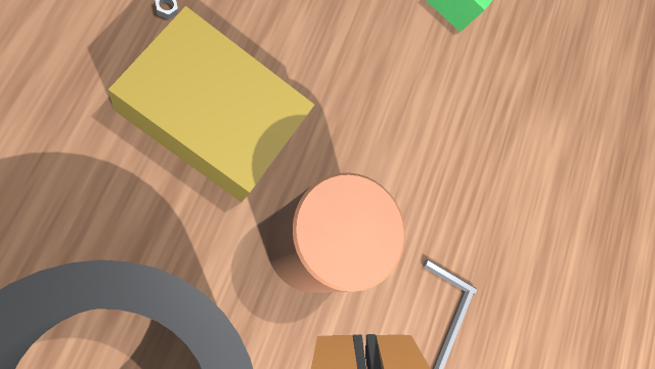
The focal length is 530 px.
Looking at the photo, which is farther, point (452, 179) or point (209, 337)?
point (452, 179)

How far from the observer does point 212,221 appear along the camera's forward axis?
9.53 inches

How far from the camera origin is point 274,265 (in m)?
0.239

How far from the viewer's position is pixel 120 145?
237mm

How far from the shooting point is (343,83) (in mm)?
276

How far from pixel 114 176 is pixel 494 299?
19.8 centimetres

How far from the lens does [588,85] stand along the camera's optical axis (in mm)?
324

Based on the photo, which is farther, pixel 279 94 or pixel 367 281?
pixel 279 94

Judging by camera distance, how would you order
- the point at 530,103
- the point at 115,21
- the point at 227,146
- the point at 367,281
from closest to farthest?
the point at 367,281 → the point at 227,146 → the point at 115,21 → the point at 530,103

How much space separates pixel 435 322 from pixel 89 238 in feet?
0.548

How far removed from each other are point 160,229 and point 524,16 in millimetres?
245

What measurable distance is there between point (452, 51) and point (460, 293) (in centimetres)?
13.5

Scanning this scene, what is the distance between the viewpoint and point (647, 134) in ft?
1.084

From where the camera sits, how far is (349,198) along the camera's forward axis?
0.669ft

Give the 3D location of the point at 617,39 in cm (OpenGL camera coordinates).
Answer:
(18.7, 9.3, -33.9)

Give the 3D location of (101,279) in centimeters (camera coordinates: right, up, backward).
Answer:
(-7.7, -3.2, -18.0)

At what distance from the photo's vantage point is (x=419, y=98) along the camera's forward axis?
0.942 feet
